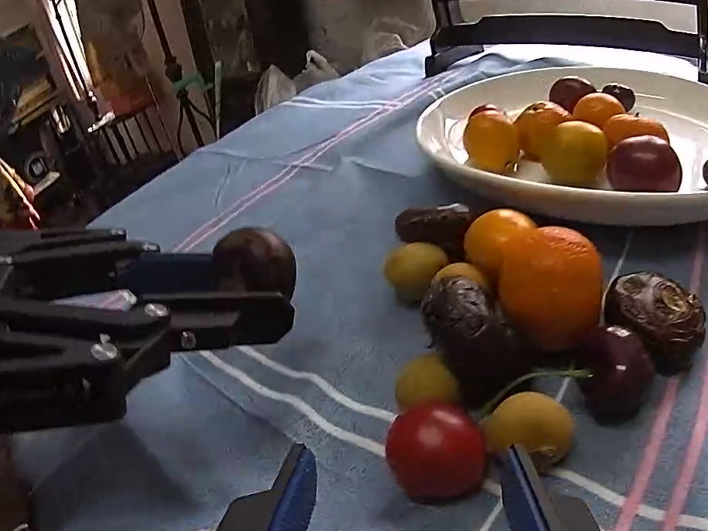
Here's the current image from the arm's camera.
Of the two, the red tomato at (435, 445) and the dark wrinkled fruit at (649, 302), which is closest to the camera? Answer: The red tomato.
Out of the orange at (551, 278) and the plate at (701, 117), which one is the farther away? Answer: The plate.
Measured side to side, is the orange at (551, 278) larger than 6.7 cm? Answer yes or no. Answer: No.
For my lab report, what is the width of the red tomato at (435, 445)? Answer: About 2.9 cm.
